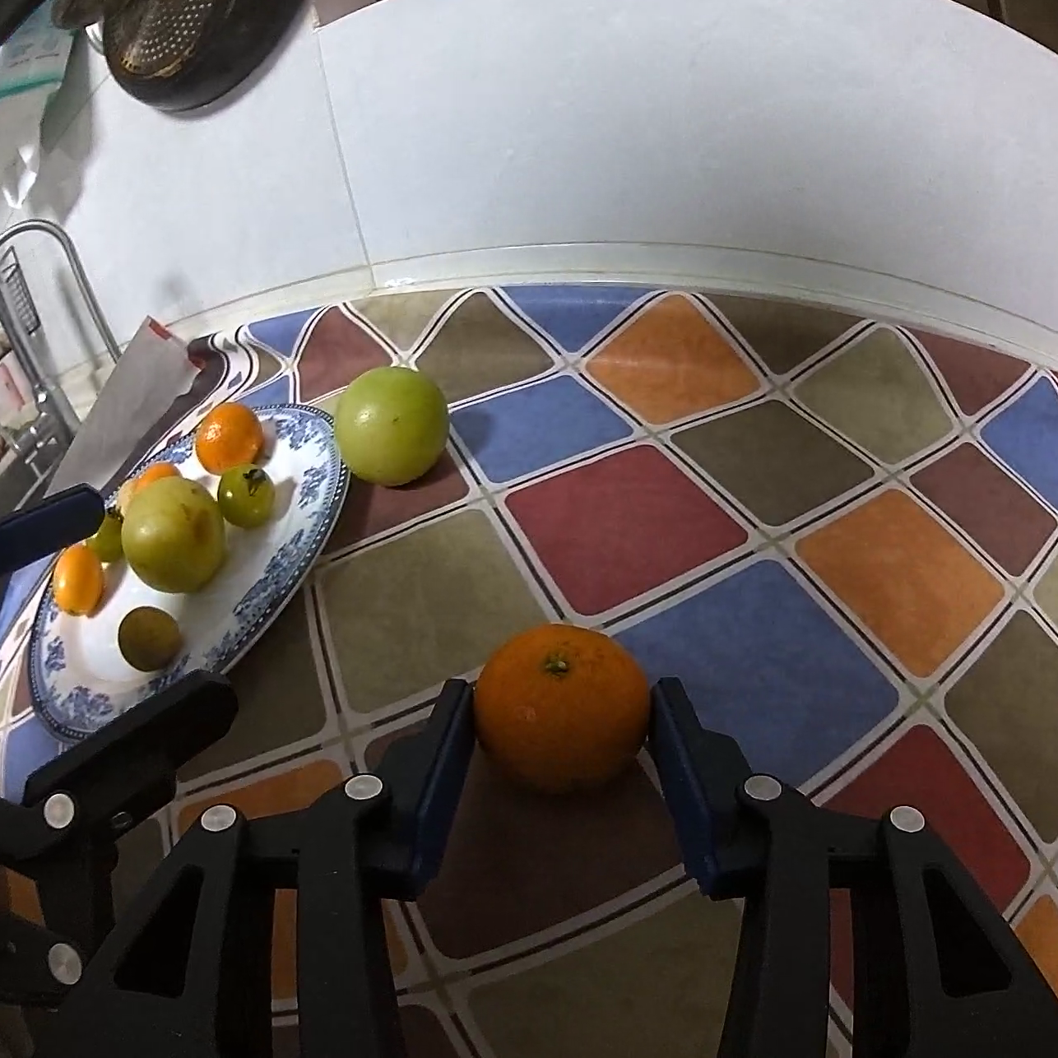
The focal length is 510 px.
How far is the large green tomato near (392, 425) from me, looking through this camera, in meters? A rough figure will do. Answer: 0.18 meters.
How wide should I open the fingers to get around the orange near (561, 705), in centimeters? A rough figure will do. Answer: 4 centimeters.
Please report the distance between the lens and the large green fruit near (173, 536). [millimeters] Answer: 154 millimeters.
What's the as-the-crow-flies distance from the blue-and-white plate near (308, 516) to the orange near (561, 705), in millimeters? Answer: 142 millimeters.
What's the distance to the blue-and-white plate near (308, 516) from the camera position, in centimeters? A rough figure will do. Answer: 19 centimeters.
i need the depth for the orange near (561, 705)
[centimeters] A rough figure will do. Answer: 10 centimeters.
